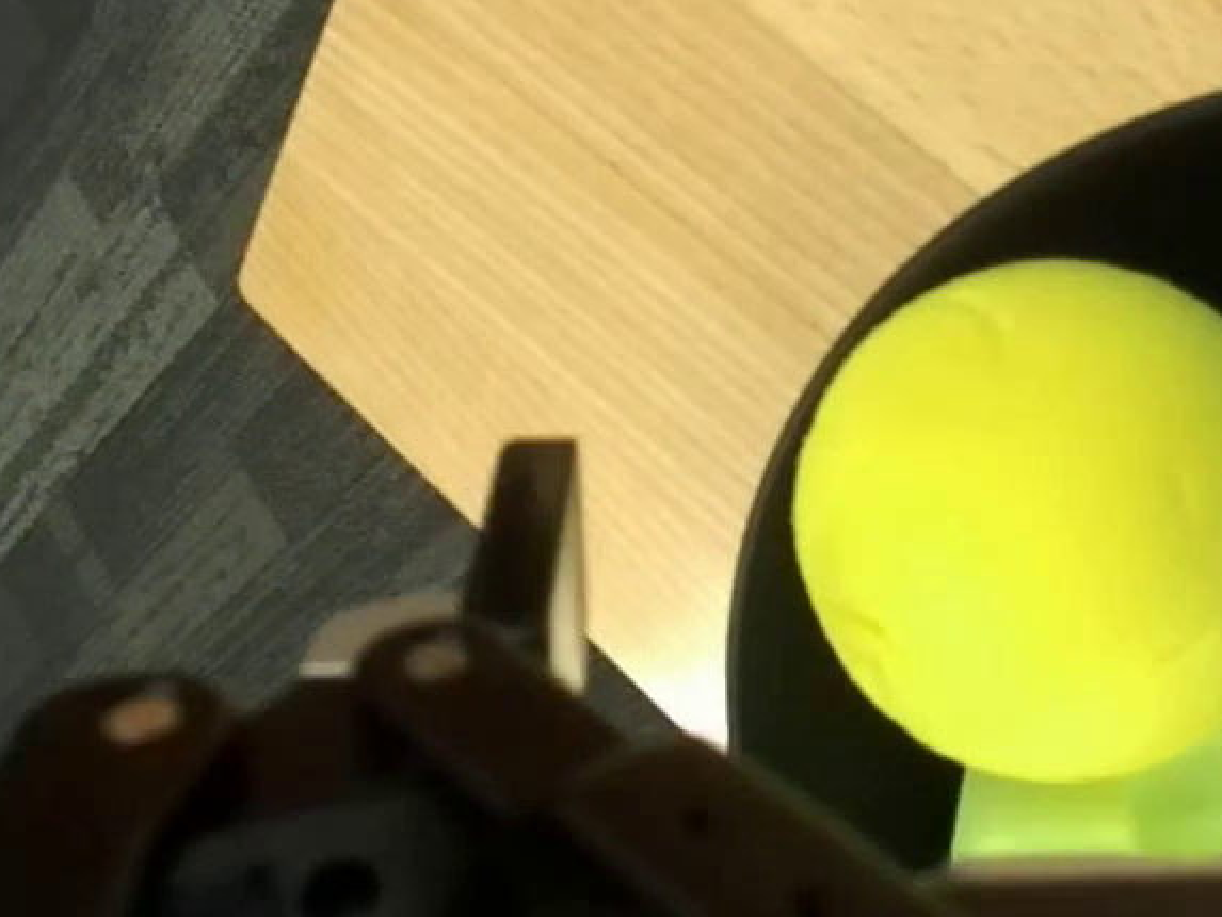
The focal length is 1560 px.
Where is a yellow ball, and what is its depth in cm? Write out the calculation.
Pixel: (1050, 502)
Edge pixels: (1055, 261), (1055, 779)
Span in the image = 779 − 261 = 518 px
True span ≈ 5.7 cm
Depth = focal length × true span ÷ span in the image = 1560 × 5.7 ÷ 518 = 17.2 cm
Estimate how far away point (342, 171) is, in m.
0.315
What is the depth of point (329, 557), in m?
1.654
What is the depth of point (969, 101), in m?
0.239
